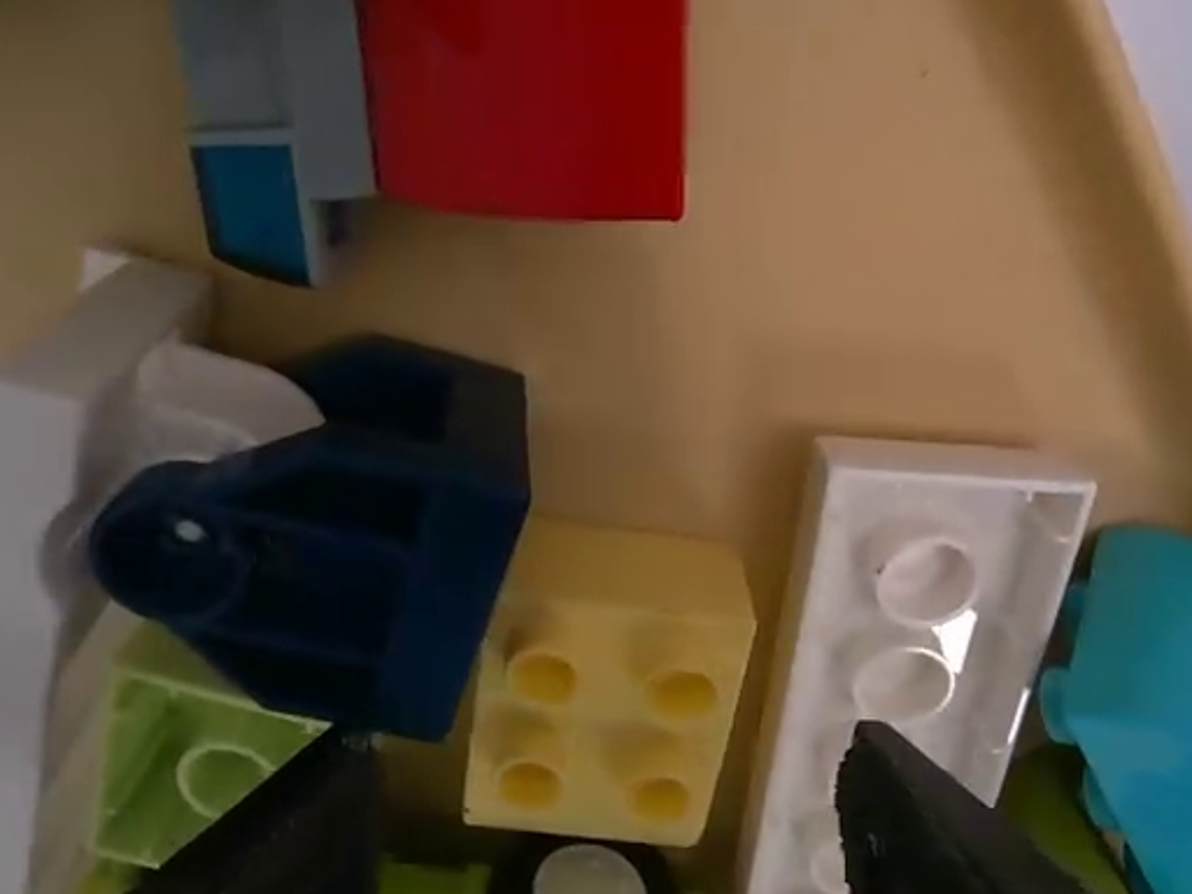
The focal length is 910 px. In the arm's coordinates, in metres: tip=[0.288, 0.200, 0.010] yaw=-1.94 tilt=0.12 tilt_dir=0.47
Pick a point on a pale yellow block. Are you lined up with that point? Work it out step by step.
Pale yellow block: at (608, 680)
Going straight down, the gripper lands at: (620, 675)
Error right in the image ≈ -0.002 m
Error up in the image ≈ -0.002 m
Image right, in the arm's axes = (cos(yaw), sin(yaw)) = (cos(-1.94), sin(-1.94)) = (-0.361, -0.933)
Image up, in the arm's axes = (-sin(yaw), cos(yaw)) = (0.933, -0.361)
Move = error right * image right + error up * image up = -0.002 * (-0.361, -0.933) + (-0.002) * (0.933, -0.361) = (-0.001, 0.003) m
Goal = tip + move = (0.288, 0.200) + (-0.001, 0.003) = (0.287, 0.203) m
Length of the move = sqrt((-0.001)^2 + 0.003^2) = 0.003 m
Lined up (within 0.02 m)? 0.003 < 0.02, so yes
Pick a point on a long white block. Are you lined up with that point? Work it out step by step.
Long white block: at (899, 680)
Going straight down, the gripper lands at: (620, 675)
Error right in the image ≈ 0.038 m
Error up in the image ≈ -0.009 m
Image right, in the arm's axes = (cos(yaw), sin(yaw)) = (cos(-1.94), sin(-1.94)) = (-0.361, -0.933)
Image up, in the arm's axes = (-sin(yaw), cos(yaw)) = (0.933, -0.361)
Move = error right * image right + error up * image up = 0.038 * (-0.361, -0.933) + (-0.009) * (0.933, -0.361) = (-0.022, -0.032) m
Goal = tip + move = (0.288, 0.200) + (-0.022, -0.032) = (0.266, 0.168) m
Length of the move = sqrt((-0.022)^2 + (-0.032)^2) = 0.039 m
Lined up (within 0.02 m)? 0.039 >= 0.02, so no
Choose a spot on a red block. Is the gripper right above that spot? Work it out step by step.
Red block: at (527, 52)
Going straight down, the gripper lands at: (620, 675)
Error right in the image ≈ -0.007 m
Error up in the image ≈ 0.069 m
Image right, in the arm's axes = (cos(yaw), sin(yaw)) = (cos(-1.94), sin(-1.94)) = (-0.361, -0.933)
Image up, in the arm's axes = (-sin(yaw), cos(yaw)) = (0.933, -0.361)
Move = error right * image right + error up * image up = -0.007 * (-0.361, -0.933) + 0.069 * (0.933, -0.361) = (0.067, -0.018) m
Goal = tip + move = (0.288, 0.200) + (0.067, -0.018) = (0.355, 0.182) m
Length of the move = sqrt(0.067^2 + (-0.018)^2) = 0.069 m
Lined up (within 0.02 m)? 0.069 >= 0.02, so no
